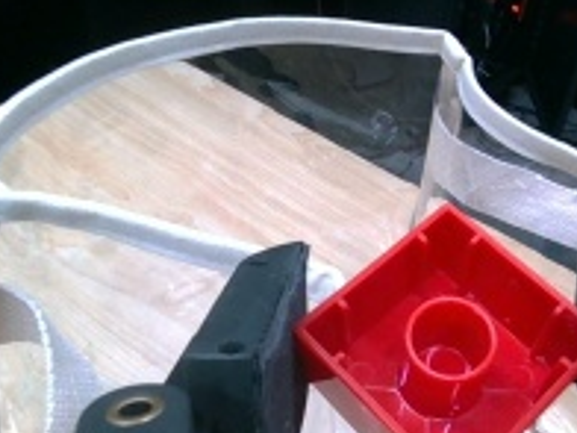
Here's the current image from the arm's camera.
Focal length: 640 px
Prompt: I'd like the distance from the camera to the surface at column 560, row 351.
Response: 8.8 cm.

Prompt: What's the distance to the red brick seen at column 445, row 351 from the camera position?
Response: 9.5 cm.

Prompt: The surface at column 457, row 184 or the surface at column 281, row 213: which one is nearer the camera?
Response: The surface at column 457, row 184.

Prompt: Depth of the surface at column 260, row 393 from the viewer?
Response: 6.9 cm.

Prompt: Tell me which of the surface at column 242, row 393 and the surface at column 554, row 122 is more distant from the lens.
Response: The surface at column 554, row 122.

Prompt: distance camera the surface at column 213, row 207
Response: 49.2 cm.

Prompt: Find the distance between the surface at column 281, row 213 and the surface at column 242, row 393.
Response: 42.4 cm.

